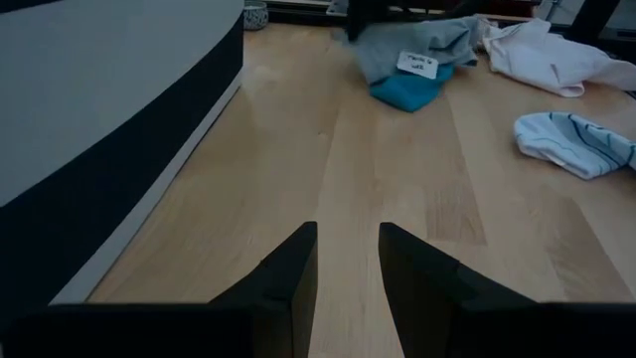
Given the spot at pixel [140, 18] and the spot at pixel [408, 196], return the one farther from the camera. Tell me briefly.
The spot at pixel [408, 196] is deeper.

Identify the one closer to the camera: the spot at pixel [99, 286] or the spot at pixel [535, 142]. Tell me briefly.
That would be the spot at pixel [99, 286].

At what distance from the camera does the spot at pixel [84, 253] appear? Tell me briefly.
Looks like 178 mm.

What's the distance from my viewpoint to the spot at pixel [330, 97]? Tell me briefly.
About 388 mm from the camera.

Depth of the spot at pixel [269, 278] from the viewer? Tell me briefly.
It's about 67 mm away.

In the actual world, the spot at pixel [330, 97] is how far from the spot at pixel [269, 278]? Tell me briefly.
About 345 mm apart.

